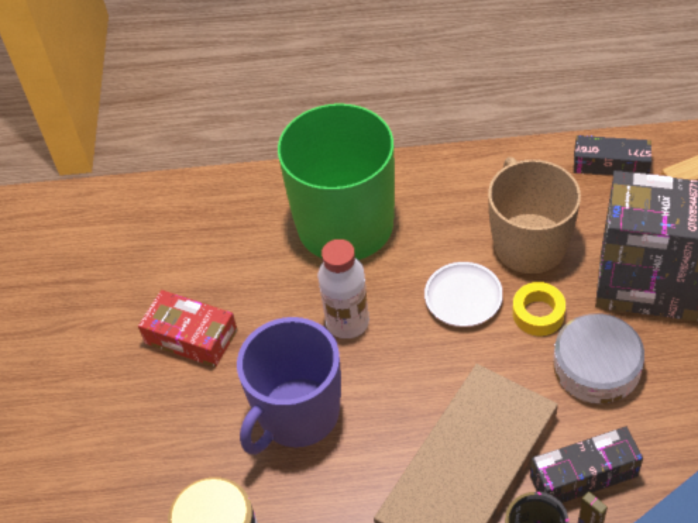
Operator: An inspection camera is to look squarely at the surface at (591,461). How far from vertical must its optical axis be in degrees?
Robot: 0
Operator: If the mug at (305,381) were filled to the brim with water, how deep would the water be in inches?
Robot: 3.5
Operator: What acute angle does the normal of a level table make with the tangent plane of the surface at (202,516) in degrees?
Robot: 90
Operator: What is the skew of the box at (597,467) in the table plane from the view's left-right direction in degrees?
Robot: 17
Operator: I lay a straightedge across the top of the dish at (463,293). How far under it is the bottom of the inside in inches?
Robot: 0.4
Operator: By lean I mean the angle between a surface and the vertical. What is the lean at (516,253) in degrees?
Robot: 6
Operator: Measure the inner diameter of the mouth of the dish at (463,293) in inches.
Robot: 2.9
